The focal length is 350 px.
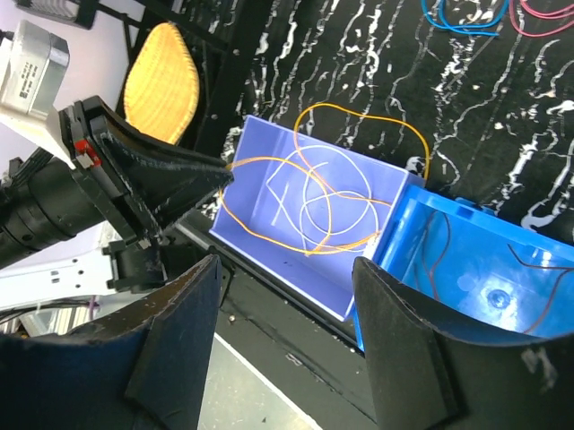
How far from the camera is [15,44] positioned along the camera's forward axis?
0.582 feet

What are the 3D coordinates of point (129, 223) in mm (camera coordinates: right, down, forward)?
(-120, 3, 261)

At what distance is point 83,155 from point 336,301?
0.287m

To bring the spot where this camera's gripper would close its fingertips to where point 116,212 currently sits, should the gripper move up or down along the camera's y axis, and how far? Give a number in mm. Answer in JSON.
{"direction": "up", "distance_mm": 24}

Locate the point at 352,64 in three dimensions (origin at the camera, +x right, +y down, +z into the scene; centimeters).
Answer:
(7.9, -19.8, 44.9)

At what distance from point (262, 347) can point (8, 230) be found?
36.9 cm

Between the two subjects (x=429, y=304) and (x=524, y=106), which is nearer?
(x=429, y=304)

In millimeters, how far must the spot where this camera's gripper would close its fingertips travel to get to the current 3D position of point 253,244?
335

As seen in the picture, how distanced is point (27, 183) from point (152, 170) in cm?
8.1

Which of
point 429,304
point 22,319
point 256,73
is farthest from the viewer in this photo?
point 22,319

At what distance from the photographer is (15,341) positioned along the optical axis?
0.133 feet

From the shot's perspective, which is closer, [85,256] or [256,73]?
[85,256]

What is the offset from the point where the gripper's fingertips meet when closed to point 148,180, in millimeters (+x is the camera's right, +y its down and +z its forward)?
(-104, -48, 110)

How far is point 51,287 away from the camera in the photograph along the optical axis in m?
0.449

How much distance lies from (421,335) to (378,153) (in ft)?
1.232

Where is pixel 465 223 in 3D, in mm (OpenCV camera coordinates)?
(182, 5, 364)

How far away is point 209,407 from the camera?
58.0 centimetres

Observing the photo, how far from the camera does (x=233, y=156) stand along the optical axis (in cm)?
56.4

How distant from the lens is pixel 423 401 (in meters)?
0.072

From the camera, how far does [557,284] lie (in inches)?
12.55

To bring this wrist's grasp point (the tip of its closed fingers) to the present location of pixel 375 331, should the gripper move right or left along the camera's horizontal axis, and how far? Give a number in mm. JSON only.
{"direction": "right", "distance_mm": 29}

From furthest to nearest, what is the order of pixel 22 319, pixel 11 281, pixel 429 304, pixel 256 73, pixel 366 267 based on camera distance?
1. pixel 22 319
2. pixel 256 73
3. pixel 11 281
4. pixel 366 267
5. pixel 429 304

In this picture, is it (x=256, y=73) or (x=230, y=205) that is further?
(x=256, y=73)

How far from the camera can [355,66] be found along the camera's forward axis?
445mm

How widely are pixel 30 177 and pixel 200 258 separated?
14.46 inches

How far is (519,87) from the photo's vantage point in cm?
34.2

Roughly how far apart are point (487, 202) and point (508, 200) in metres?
0.019
